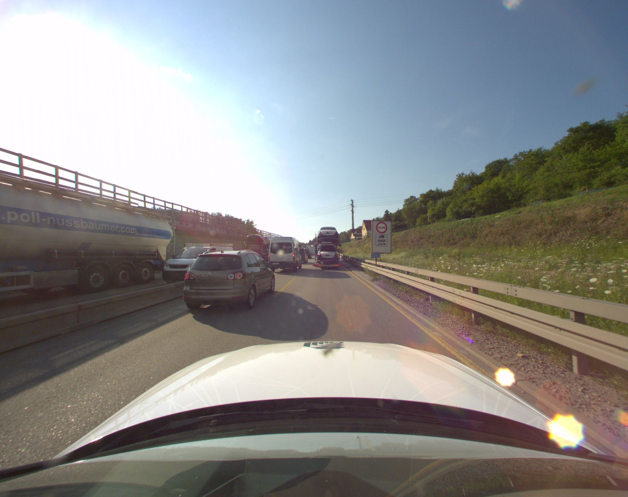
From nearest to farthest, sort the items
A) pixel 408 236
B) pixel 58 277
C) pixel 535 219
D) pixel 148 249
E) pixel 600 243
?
pixel 58 277 → pixel 148 249 → pixel 600 243 → pixel 535 219 → pixel 408 236

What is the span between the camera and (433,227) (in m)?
42.9

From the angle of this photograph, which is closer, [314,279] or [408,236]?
[314,279]

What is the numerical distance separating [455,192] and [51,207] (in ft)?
268

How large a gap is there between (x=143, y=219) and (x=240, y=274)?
9601 millimetres

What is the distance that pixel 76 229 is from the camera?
8.99 meters

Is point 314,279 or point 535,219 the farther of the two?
point 535,219

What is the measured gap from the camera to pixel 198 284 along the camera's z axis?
5594 millimetres

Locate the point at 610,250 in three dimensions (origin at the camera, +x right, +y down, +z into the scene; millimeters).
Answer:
(17203, 95, 13717)

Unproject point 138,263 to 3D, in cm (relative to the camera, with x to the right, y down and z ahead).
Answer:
(-866, 74, 1236)

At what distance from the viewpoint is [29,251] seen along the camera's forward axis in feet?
26.0

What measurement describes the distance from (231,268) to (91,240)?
25.2 ft

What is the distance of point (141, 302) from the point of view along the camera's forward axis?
6.86 m

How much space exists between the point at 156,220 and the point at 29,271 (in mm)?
6087

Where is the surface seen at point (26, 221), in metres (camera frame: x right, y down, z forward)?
(-8.61, -0.79, 7.62)

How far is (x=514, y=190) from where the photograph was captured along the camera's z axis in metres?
48.9

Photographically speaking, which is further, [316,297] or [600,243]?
[600,243]

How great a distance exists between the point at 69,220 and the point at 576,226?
31.0 meters

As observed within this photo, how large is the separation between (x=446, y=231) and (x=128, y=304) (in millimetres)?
36827

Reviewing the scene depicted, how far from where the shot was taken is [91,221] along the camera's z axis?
9.57 m

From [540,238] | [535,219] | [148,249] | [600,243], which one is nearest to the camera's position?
[148,249]

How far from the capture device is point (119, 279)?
10904mm

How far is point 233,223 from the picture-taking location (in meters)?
42.3
